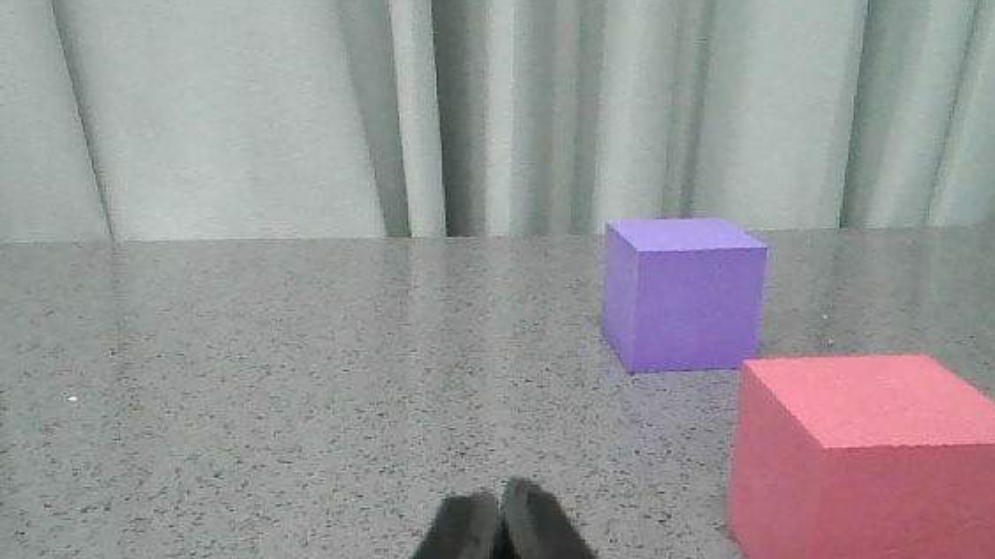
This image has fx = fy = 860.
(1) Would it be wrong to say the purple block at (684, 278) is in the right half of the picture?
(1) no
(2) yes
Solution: (1)
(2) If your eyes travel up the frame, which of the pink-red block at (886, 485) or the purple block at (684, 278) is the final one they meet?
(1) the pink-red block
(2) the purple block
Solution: (2)
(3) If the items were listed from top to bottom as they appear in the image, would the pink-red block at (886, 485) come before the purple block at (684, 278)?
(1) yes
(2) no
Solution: (2)
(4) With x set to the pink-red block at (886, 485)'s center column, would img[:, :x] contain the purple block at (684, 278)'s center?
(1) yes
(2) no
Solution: (1)
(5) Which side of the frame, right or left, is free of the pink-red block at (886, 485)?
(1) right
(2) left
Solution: (2)
